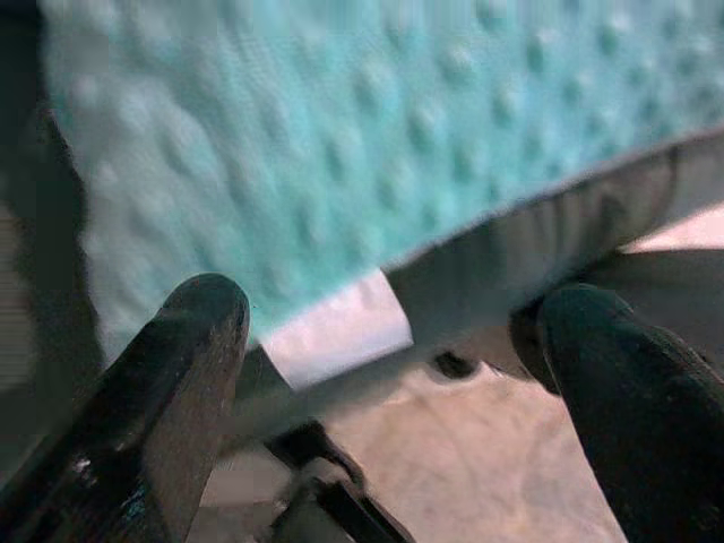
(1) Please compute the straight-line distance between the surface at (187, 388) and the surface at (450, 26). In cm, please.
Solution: 10.8cm or so.
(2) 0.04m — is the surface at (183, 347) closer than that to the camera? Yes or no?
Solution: no
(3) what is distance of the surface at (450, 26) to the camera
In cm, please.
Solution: Around 11.9cm.
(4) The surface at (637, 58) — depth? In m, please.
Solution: 0.163m, roughly.
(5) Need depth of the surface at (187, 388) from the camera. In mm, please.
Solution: Maybe 67mm.
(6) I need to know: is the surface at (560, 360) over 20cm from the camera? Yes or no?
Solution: no
